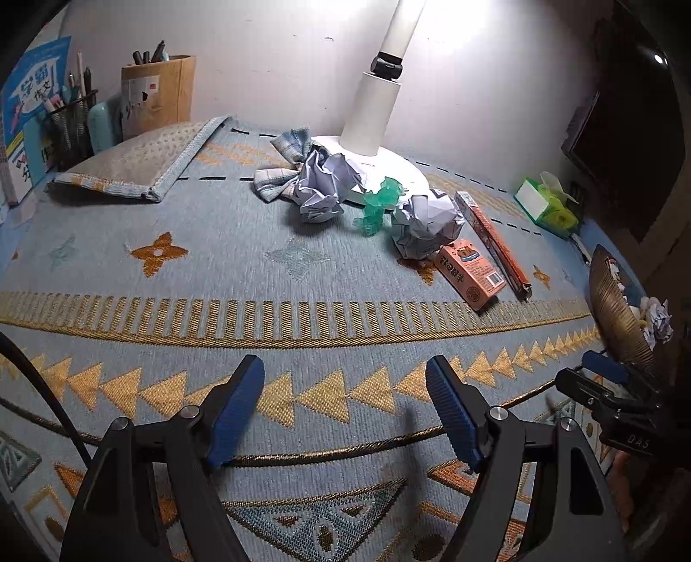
From the camera's viewpoint, the closer of pixel 294,481 and pixel 215,127 is pixel 294,481.
The depth of pixel 529,428 is 6.1cm.
Looking at pixel 429,116 and pixel 415,242, the camera sits closer to pixel 415,242.
In camera coordinates, pixel 432,100 has a depth of 30.8cm.
The segment joining pixel 432,100 and pixel 529,428 has a length of 41.6cm.
Pixel 256,432 is at a depth of 10.4cm.
